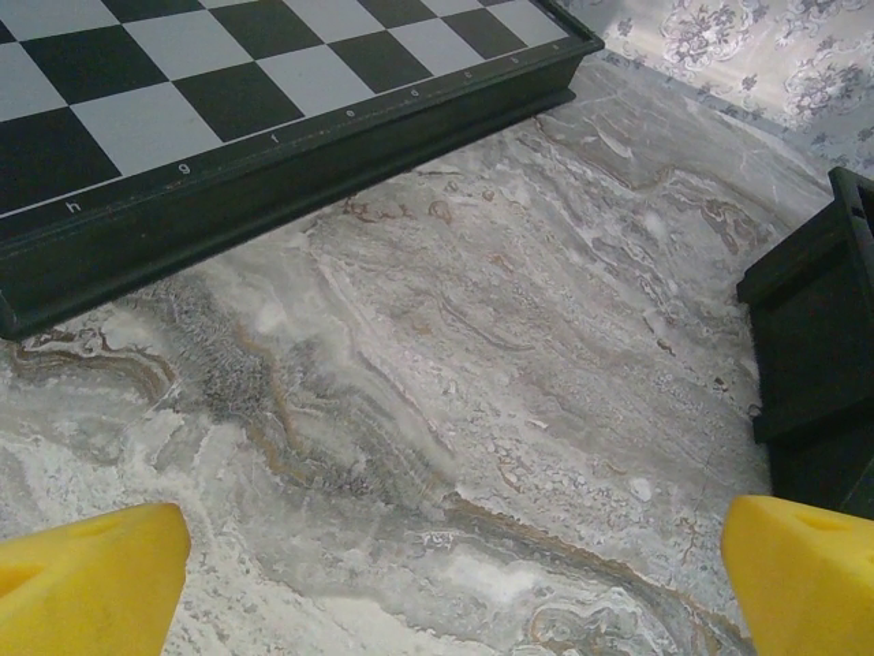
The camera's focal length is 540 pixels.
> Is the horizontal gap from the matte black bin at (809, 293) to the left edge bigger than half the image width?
Yes
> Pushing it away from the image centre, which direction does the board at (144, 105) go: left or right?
Left
